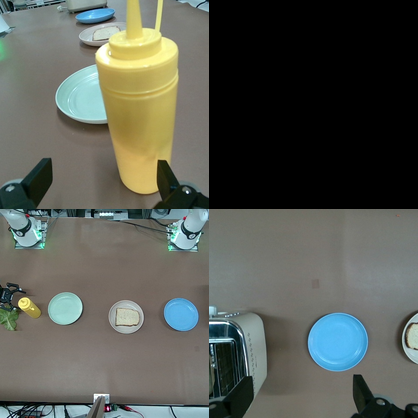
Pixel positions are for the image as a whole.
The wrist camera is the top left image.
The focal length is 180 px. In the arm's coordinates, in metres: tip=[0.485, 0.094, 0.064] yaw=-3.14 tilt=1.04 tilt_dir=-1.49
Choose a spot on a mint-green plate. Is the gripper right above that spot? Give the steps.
Mint-green plate: at (80, 98)
Spot straight below the gripper: (117, 198)
Gap right in the picture ≈ -0.075 m
Gap up in the picture ≈ 0.199 m
Picture right, in the arm's axes = (cos(yaw), sin(yaw)) = (cos(-3.14), sin(-3.14)) = (-1.000, -0.002)
Picture up, in the arm's axes = (-sin(yaw), cos(yaw)) = (0.002, -1.000)
Move = gap right · picture right + gap up · picture up = -0.075 · (-1.000, -0.002) + 0.199 · (0.002, -1.000) = (0.075, -0.199) m
Goal = tip + move = (0.485, 0.094) + (0.075, -0.199) = (0.560, -0.105) m
Distance to move = √(0.075² + (-0.199)²) = 0.213 m
Lined up (within 0.02 m)? 0.213 ≥ 0.02, so no
